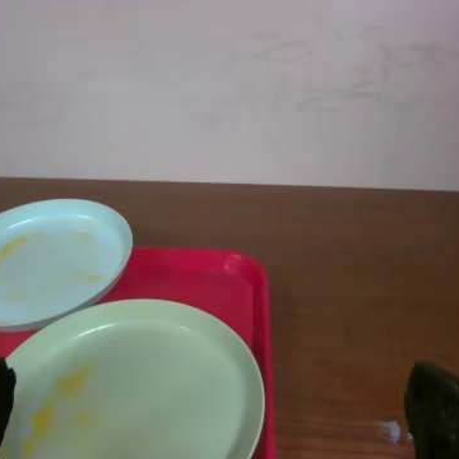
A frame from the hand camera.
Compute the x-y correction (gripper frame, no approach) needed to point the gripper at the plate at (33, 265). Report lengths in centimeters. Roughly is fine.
Left: 18 centimeters, down: 14 centimeters.

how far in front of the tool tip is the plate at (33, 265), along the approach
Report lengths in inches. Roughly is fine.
12 inches.

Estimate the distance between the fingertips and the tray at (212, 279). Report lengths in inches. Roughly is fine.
13 inches.

